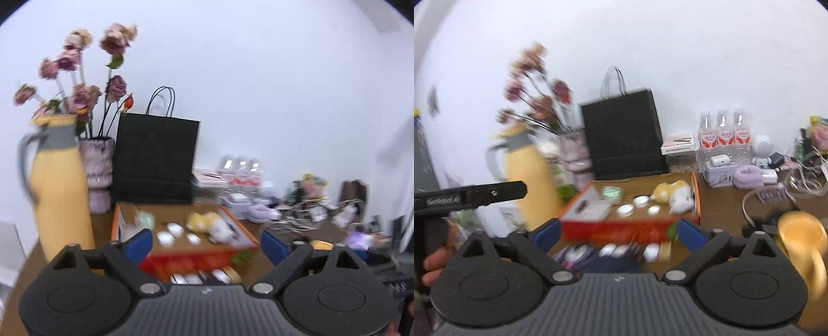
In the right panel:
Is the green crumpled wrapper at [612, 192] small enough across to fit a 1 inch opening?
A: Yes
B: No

B

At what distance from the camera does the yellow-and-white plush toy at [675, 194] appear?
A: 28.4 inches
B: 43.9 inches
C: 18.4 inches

C

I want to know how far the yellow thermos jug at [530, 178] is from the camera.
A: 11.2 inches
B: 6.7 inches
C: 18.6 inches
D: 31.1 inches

C

